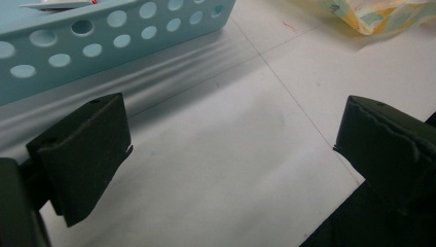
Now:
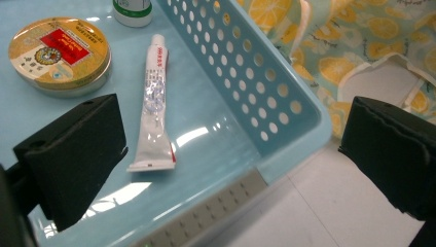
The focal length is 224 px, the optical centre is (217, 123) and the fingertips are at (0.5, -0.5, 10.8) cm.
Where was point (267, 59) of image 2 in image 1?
out of view
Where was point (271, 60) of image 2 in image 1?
out of view
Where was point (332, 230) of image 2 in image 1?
[312, 113]
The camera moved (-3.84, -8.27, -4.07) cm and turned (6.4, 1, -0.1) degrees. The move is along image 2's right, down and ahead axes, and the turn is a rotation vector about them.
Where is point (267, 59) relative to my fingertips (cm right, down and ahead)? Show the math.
Same point in image 1: out of view, so can't triangulate
Depth ≈ 15.9 cm
Right of the camera = (x - centre x) * depth / focal length = (267 - 217) * 15.9 / 224 = 3.5 cm
Down from the camera = (y - centre y) * depth / focal length = (59 - 123) * 15.9 / 224 = -4.5 cm
Offset = (right, down, depth) - fingertips = (3.5, -4.5, 15.9) - (0.5, -0.5, 10.8) = (3.0, -4.0, 5.1) cm
Between the fingers? no
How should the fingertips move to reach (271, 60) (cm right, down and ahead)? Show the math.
Same point in image 1: out of view, so can't triangulate
Depth ≈ 15.6 cm
Right of the camera = (x - centre x) * depth / focal length = (271 - 217) * 15.6 / 224 = 3.8 cm
Down from the camera = (y - centre y) * depth / focal length = (60 - 123) * 15.6 / 224 = -4.4 cm
Offset = (right, down, depth) - fingertips = (3.8, -4.4, 15.6) - (0.5, -0.5, 10.8) = (3.3, -3.9, 4.8) cm
Between the fingers? no
